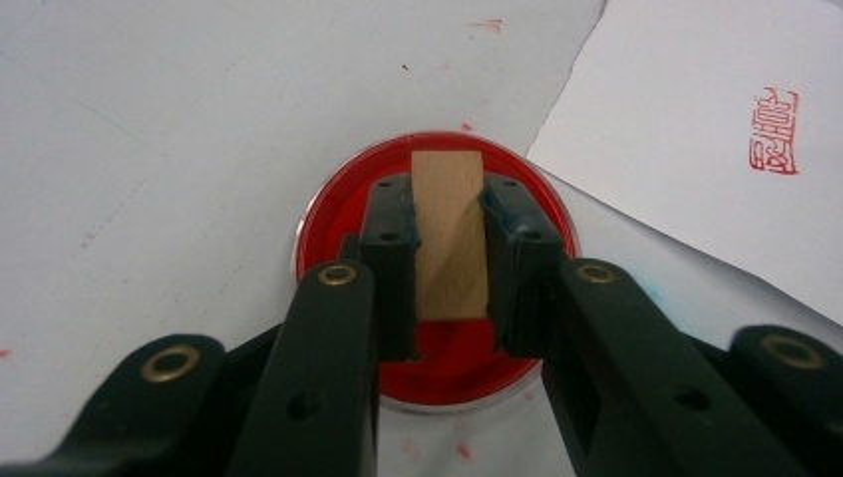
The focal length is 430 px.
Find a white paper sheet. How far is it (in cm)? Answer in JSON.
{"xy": [692, 132], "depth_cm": 14.3}
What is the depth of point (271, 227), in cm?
13.7
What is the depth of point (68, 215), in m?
0.139
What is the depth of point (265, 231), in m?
0.136
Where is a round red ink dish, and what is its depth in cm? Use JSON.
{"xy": [464, 374], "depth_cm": 11.2}
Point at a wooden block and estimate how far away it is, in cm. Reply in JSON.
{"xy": [452, 283], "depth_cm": 9.9}
